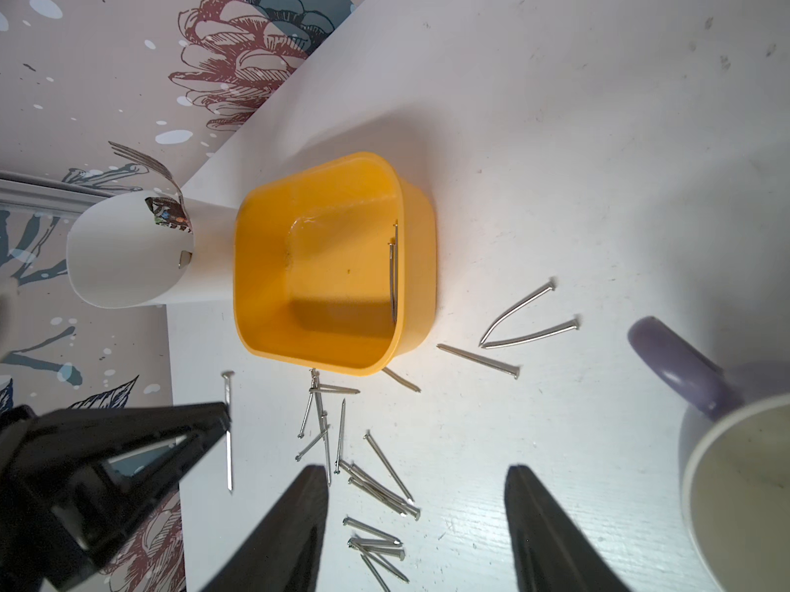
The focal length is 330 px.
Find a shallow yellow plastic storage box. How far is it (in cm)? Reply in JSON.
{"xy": [316, 223], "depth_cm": 38.6}
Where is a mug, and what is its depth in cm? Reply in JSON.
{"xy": [783, 432], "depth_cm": 16.8}
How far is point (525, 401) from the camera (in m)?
0.250
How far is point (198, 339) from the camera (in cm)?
57.4
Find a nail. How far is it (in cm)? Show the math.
Pixel: (484, 360)
Edges: (442, 343), (518, 373)
Size in the image = sqrt((518 - 442)^2 + (373 - 343)^2) = 82 px
True size ≈ 6.7 cm
Distance from the camera = focal length * true size / size in the image = 330 * 6.7 / 82 = 27.0 cm
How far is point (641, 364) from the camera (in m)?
0.209
